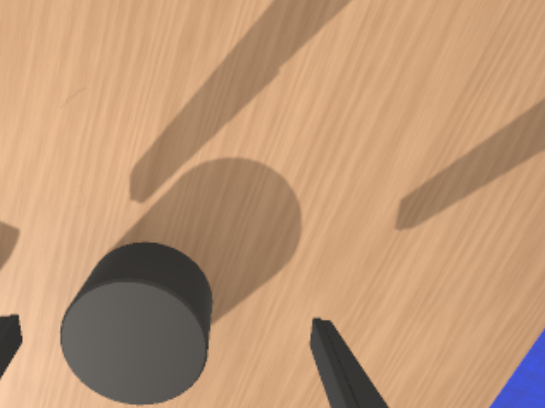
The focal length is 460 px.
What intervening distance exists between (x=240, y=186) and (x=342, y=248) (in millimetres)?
39

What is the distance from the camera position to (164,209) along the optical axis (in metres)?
0.147

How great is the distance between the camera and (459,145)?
148mm

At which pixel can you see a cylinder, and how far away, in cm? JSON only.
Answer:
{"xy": [140, 324], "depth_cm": 12.8}

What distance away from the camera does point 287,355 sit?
168 millimetres

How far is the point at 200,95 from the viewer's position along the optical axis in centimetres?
13.7

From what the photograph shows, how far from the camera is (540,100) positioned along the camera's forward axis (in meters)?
0.146

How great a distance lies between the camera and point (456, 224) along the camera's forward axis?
0.512ft

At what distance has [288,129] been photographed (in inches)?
5.61

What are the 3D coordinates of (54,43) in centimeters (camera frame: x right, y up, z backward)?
(-6.4, 4.7, -12.9)

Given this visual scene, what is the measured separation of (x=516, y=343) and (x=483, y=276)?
1.18 inches

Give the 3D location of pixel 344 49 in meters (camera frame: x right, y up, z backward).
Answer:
(0.019, 0.044, -0.137)

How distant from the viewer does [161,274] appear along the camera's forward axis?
0.430ft
